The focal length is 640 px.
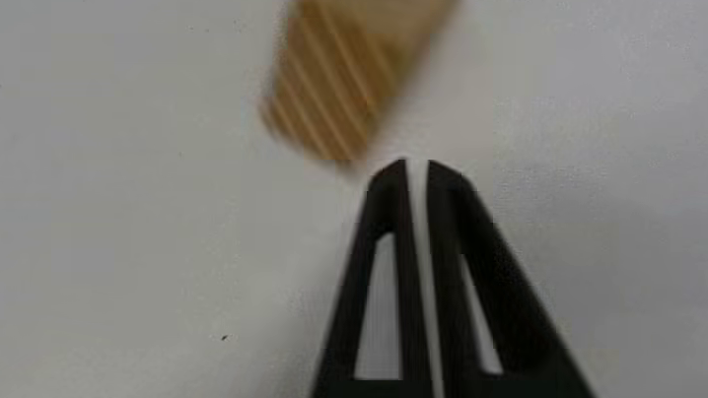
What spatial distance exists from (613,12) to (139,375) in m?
0.132

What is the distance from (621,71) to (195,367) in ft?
0.373

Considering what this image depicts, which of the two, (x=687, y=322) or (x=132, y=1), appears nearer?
(x=687, y=322)

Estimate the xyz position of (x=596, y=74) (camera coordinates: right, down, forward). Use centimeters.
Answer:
(5.3, -2.7, 13.6)

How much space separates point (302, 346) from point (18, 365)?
6.6 centimetres

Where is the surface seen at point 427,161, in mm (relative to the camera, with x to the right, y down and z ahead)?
(16, -8, 139)

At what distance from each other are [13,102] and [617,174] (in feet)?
0.456

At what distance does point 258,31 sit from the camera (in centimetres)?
14.6

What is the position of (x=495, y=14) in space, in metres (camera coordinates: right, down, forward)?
(0.031, -0.041, 0.140)

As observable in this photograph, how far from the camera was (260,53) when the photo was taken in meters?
0.146

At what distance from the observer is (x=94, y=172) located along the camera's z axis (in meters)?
0.149

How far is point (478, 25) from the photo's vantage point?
140 mm

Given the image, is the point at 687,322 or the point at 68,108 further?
the point at 68,108

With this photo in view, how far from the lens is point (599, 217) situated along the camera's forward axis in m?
0.134

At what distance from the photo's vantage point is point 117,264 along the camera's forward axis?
0.479 feet

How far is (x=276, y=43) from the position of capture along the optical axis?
0.145 metres

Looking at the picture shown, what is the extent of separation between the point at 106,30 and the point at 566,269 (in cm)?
11.8

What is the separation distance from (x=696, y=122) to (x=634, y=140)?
1.4cm

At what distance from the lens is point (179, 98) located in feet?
0.483

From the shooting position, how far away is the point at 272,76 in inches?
5.65
